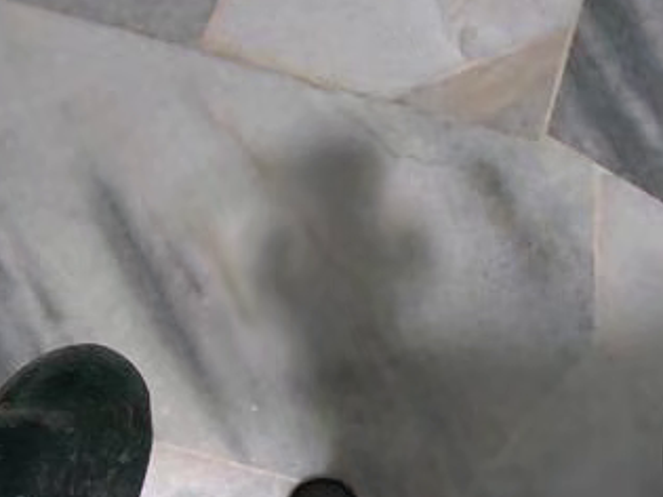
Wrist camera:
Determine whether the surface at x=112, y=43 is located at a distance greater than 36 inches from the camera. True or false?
False.

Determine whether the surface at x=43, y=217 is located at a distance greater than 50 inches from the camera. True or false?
False.

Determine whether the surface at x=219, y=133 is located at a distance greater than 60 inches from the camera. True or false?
False.

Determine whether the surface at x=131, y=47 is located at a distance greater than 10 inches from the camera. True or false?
True.

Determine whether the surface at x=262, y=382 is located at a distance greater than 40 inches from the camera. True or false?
False.

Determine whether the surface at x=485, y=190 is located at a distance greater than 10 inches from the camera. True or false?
True.

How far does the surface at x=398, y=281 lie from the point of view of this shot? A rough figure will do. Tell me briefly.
I'd say 27 inches.

